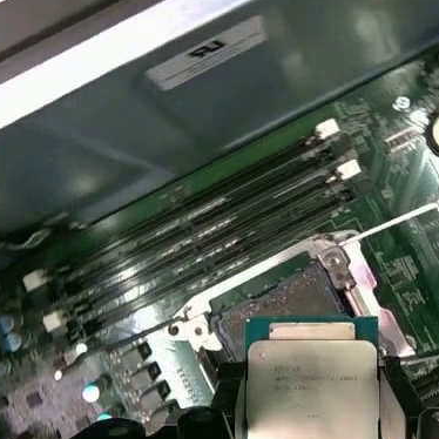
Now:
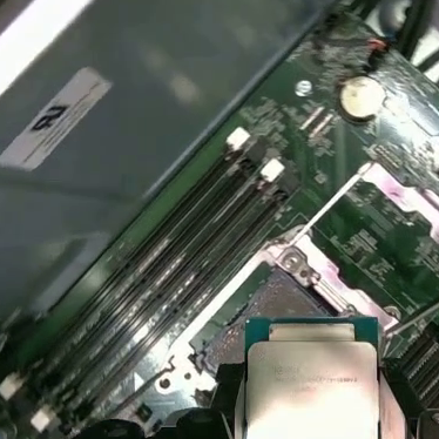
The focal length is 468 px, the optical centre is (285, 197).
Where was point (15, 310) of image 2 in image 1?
[63, 212]
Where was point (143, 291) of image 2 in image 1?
[184, 238]
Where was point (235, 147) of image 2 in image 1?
[322, 135]
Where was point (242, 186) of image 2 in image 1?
[311, 173]
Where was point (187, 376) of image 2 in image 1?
[197, 330]
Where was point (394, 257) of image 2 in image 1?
[429, 292]
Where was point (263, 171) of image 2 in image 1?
[340, 168]
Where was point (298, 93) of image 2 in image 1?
[395, 106]
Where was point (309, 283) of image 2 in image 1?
[342, 287]
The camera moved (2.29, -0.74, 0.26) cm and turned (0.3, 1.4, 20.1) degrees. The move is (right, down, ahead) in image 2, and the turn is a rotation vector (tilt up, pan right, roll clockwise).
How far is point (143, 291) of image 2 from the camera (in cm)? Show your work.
In image 1: (184, 238)
Lens distortion: small
With the camera's turn undone = (184, 238) rotated by (-0.3, -1.4, -20.1) degrees = (193, 275)
Shift in x = 193 - 143 = 50 px
Pixels from centre = 193 - 285 = -92 px
Depth = (focal length * move right - pixels from centre * move ahead) / shift = (468 * 2.29 - (-92) * 0.26) / 50 = (1071.72 - (-23.92)) / 50 = 1095.64 / 50 = 21.9 cm
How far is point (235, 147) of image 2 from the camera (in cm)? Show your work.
In image 1: (322, 135)
Lens distortion: small
With the camera's turn undone = (322, 135) rotated by (-0.3, -1.4, -20.1) degrees = (288, 131)
Shift in x = 288 - 235 = 53 px
Pixels from centre = 288 - 285 = 3 px
Depth = (focal length * move right - pixels from centre * move ahead) / shift = (468 * 2.29 - 3 * 0.26) / 53 = (1071.72 - 0.78) / 53 = 1070.94 / 53 = 20.2 cm
